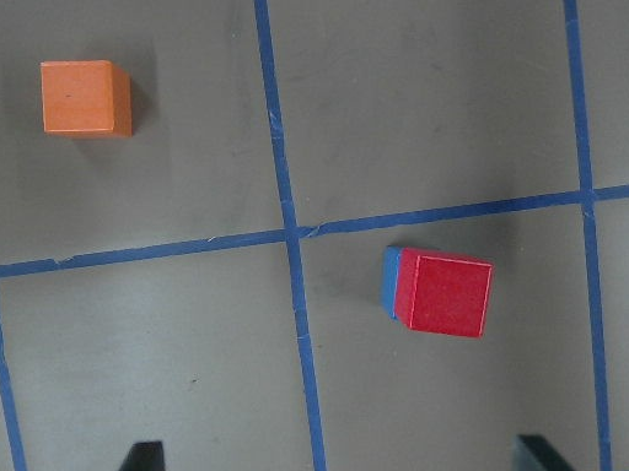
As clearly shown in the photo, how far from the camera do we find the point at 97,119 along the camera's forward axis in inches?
15.40

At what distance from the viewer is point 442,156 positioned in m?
0.453

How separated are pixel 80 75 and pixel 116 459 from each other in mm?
303

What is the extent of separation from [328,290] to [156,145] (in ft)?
0.580

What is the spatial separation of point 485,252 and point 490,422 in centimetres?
14.1

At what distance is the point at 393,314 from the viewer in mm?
410

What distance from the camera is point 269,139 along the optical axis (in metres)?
0.445

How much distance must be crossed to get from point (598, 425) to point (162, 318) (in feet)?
1.206

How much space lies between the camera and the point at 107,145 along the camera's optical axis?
440 mm

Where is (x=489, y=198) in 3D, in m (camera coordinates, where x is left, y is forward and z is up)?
(-0.138, 0.457, 0.029)

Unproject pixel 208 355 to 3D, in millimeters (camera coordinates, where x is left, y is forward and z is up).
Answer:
(86, 457, -97)

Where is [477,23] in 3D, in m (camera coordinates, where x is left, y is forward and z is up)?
(-0.124, 0.446, 0.162)

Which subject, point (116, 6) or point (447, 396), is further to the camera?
point (447, 396)

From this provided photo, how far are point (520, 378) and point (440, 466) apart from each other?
0.098 m

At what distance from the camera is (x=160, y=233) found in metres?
0.447

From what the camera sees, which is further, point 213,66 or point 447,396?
point 447,396

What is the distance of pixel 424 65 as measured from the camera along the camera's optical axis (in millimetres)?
446

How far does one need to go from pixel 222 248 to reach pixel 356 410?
0.562 feet

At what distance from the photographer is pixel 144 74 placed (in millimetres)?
437

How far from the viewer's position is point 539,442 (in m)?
0.139

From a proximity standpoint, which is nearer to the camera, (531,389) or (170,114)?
(170,114)
